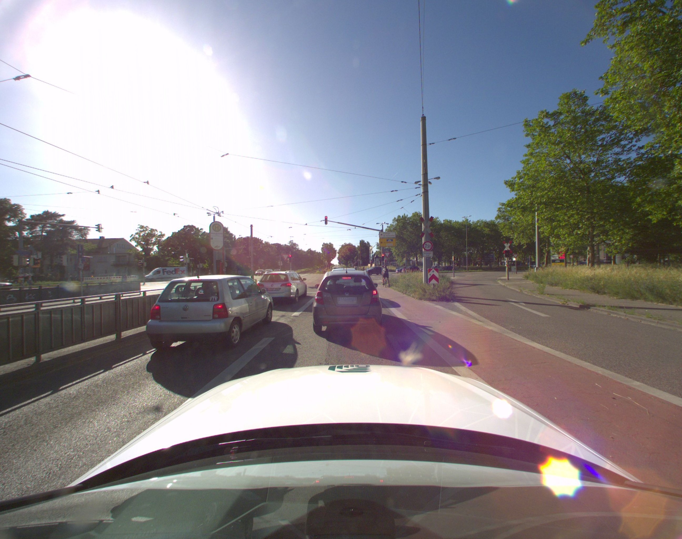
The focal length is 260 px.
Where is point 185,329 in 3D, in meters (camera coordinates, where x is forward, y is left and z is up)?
(4.80, 3.02, -1.15)

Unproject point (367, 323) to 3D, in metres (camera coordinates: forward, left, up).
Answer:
(5.89, -0.50, -1.26)

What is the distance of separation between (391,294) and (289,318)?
8175mm

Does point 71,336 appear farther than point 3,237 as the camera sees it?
No

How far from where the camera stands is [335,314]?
5825mm

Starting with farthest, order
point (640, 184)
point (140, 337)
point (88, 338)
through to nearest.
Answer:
point (640, 184)
point (140, 337)
point (88, 338)

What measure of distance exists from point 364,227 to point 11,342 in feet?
88.3

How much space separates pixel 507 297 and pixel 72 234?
8573cm

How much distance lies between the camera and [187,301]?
480cm

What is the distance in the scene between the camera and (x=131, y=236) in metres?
61.5

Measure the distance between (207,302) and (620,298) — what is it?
15.2 m

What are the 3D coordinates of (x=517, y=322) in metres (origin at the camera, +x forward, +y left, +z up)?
(7.13, -4.80, -1.50)

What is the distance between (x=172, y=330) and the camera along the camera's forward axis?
4712 millimetres

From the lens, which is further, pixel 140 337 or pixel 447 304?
pixel 447 304

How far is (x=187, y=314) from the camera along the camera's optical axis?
4775 mm

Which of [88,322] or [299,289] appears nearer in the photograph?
[88,322]

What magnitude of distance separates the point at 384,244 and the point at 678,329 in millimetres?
24377

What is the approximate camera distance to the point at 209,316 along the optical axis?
15.8ft

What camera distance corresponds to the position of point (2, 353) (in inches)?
146

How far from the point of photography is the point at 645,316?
24.0ft

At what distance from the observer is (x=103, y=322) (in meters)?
5.25

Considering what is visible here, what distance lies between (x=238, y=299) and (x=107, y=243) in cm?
10020

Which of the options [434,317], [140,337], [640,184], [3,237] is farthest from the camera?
[3,237]
